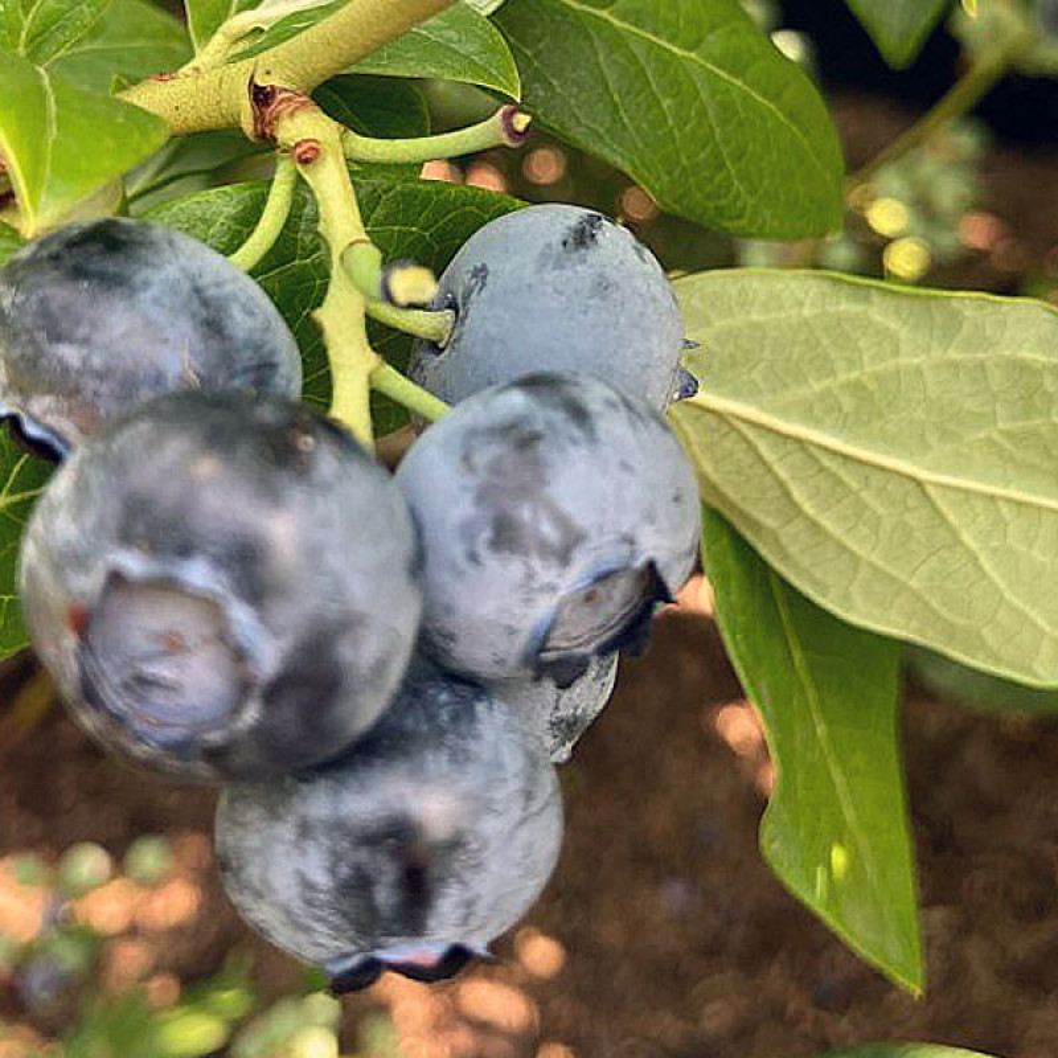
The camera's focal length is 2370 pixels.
How far would I have to move to get from the blueberry at pixel 222,583 to the berry stem at pixel 339,241 in a straight line? In inches, please.

1.0 inches

Tell me the distance from the camera to the point at 233,486. In inches, please.

3.6 inches

how far away is the berry stem at pixel 339,241 from the camera in this shot
In inches, please.

4.3 inches

Which is at less depth: the point at 291,121 or the blueberry at pixel 222,583?

The blueberry at pixel 222,583

camera to the point at 318,790 distance pls
In inches, please.

4.1 inches

Depth reading at the point at 513,333? In inches, please.

4.4 inches

Could you work out the distance between the point at 291,121 and the point at 318,790? In inches, please.

1.4 inches

